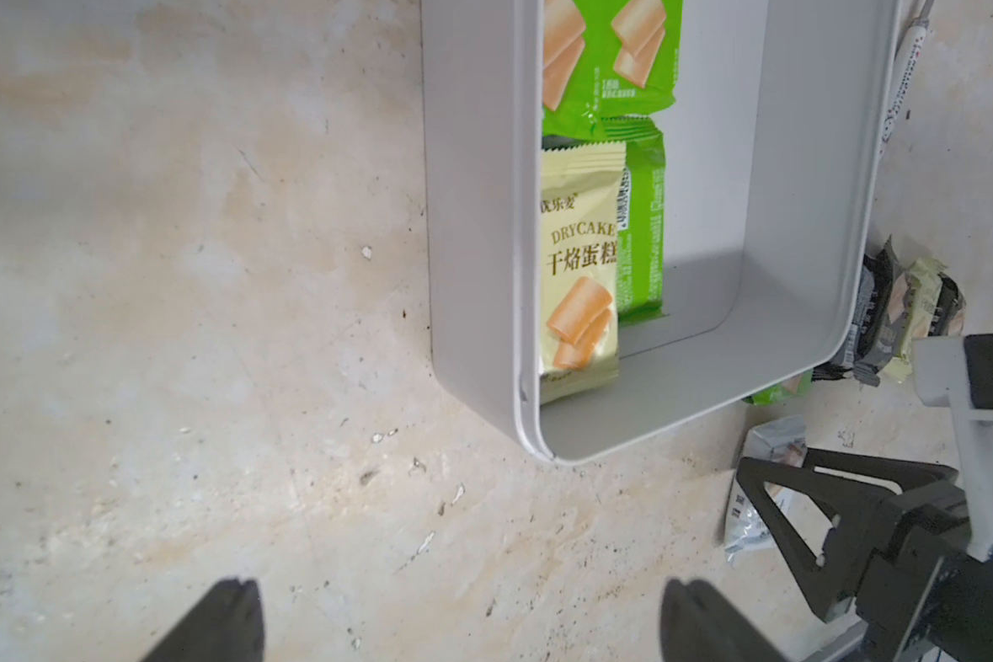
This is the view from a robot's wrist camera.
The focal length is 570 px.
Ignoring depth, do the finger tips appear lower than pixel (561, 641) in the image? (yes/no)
No

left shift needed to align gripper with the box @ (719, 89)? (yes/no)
No

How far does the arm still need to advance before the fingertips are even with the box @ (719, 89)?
0.200m

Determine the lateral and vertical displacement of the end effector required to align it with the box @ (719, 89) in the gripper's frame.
Right: 0.127m, up: 0.039m

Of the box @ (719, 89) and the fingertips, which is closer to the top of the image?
The box @ (719, 89)

